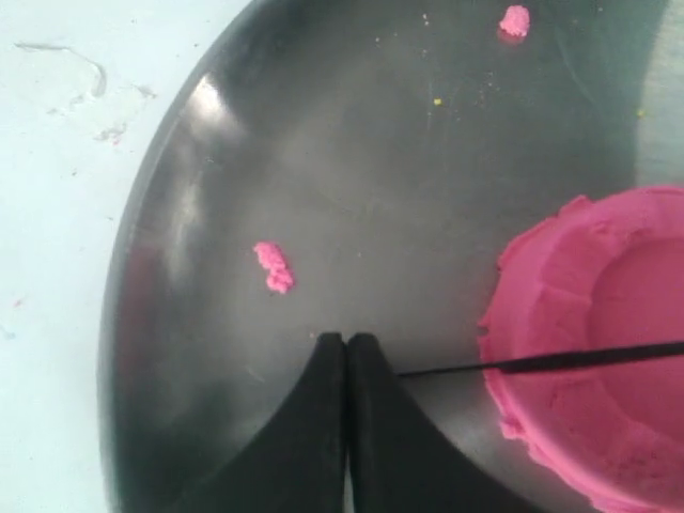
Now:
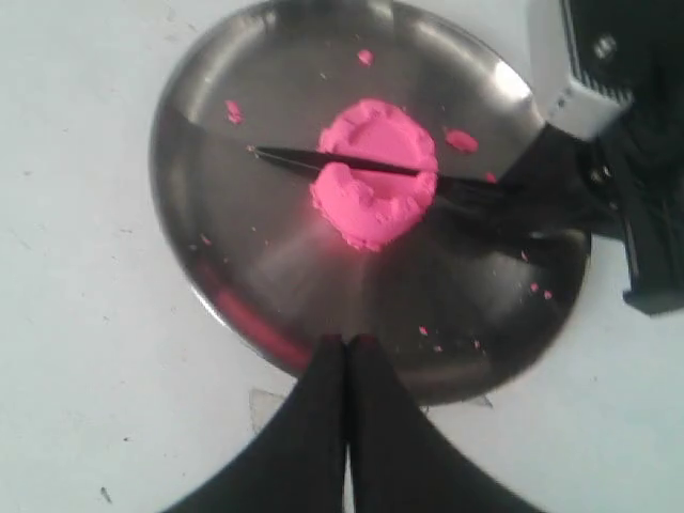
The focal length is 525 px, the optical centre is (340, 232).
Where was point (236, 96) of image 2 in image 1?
[263, 219]
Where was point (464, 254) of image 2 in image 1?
out of view
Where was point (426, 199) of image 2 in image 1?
out of view
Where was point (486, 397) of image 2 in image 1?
out of view
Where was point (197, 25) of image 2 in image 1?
[141, 76]
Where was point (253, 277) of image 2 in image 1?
out of view
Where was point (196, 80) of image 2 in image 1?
[168, 221]
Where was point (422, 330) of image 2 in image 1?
out of view
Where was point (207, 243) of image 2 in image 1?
out of view
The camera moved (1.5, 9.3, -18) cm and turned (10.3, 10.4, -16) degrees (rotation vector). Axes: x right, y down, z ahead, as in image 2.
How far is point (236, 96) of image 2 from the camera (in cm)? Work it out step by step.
In image 1: (263, 219)
Lens distortion: small
Corrected for the turn = (263, 219) rotated by (-10.3, -10.4, 16) degrees = (155, 279)
Shift in y = 279 - 96 = 183 px
Pixels from centre = 279 - 232 = 47 px
Depth = (focal length * move down - pixels from centre * move ahead) / shift = (525 * 9.3 - 47 * (-18)) / 183 = (4882.5 - (-846)) / 183 = 5728.5 / 183 = 31.3 cm
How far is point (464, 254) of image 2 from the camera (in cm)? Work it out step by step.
In image 1: out of view, so can't triangulate
Depth by eye: about 30.9 cm
